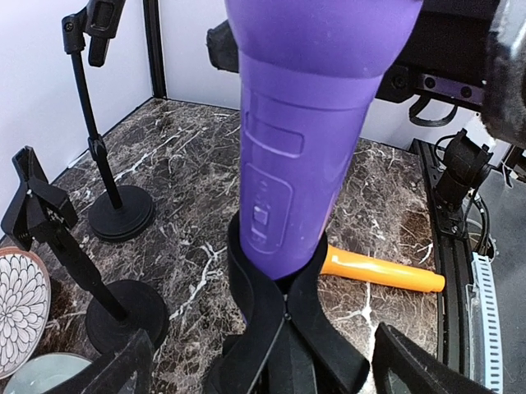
To reach the clip stand @ (41, 213), the hand has to go left.
Along the tool axis, the clip stand @ (41, 213) sits beyond the tool tip by 5.8 centimeters.
In the tool frame, the up-or-down offset from the tool line to the clip stand @ (41, 213) is 2.3 centimeters up.
